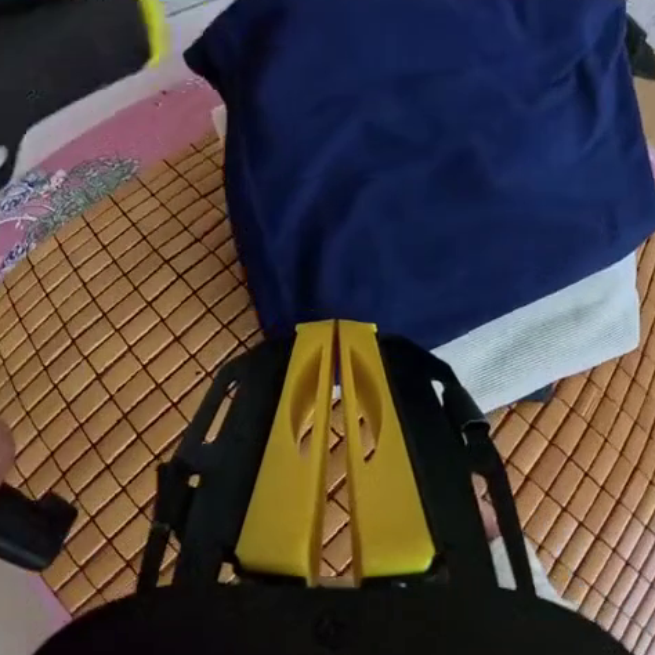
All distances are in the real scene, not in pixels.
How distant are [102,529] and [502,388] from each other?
248 millimetres

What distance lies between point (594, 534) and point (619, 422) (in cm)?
7.6

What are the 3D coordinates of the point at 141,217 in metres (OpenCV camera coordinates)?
(-0.141, -0.082, 0.267)

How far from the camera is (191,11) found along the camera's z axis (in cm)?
31.1

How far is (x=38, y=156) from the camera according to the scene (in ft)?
0.98

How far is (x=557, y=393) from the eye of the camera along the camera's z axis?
0.715ft

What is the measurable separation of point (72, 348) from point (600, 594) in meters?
0.37

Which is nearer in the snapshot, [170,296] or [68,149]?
[170,296]

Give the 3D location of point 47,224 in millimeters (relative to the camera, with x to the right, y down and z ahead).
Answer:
(-233, -84, 266)

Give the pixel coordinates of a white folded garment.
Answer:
[552,337]

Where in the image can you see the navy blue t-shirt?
(424, 149)

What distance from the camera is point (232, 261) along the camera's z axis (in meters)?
0.25

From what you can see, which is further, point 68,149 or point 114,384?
point 68,149

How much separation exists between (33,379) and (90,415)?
0.06 m

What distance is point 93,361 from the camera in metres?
0.22

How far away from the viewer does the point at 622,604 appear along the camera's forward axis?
15.9cm

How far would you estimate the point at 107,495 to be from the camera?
0.621ft

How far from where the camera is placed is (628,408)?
214 millimetres
